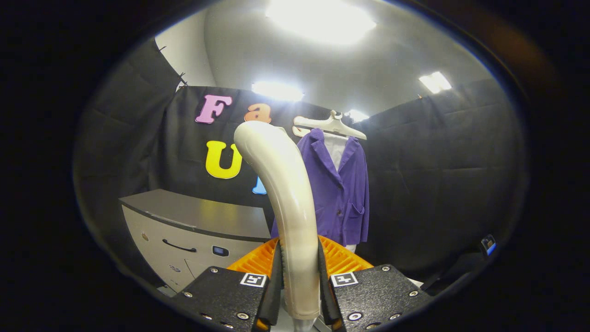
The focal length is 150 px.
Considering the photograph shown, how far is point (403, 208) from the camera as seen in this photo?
0.729m

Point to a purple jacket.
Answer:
(343, 189)

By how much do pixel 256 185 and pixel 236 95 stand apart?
811 mm

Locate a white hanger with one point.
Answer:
(329,125)

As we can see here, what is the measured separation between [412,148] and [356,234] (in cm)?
71.1

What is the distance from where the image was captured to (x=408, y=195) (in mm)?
724

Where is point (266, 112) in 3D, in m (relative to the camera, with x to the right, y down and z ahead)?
(-0.251, -0.519, 1.047)

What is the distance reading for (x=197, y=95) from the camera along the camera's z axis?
0.805 meters

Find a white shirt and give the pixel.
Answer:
(336,150)

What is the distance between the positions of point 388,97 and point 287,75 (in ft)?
6.293

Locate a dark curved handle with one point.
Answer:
(179, 248)

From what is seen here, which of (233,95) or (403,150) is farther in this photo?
(233,95)

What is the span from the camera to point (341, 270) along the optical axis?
0.077 meters

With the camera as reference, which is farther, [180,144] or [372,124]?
[372,124]

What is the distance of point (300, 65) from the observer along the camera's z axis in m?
1.697

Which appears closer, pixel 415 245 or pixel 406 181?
pixel 415 245

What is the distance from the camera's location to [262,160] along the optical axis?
12.3cm

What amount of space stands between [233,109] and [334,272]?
1165 mm

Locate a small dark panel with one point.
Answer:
(221, 251)

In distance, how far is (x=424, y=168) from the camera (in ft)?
2.116

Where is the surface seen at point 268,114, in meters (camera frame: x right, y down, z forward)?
(-0.233, -0.497, 1.052)

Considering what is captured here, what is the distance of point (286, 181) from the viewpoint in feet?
0.390
